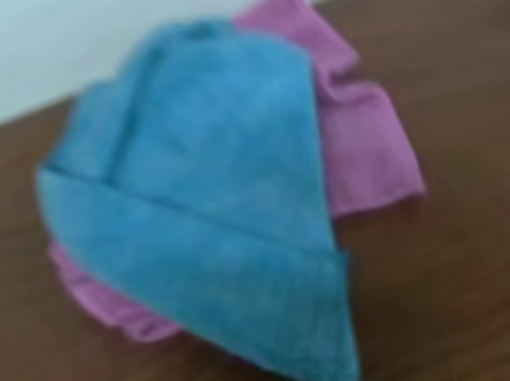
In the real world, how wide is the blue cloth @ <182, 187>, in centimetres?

13.5 centimetres

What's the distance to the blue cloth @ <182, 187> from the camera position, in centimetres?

31.7 centimetres

